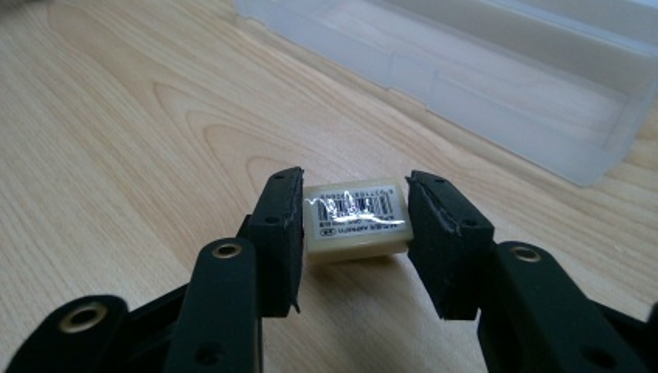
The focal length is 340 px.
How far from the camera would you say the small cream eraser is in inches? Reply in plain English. Around 3.6 inches.
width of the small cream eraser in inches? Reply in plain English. I'd estimate 1.1 inches.
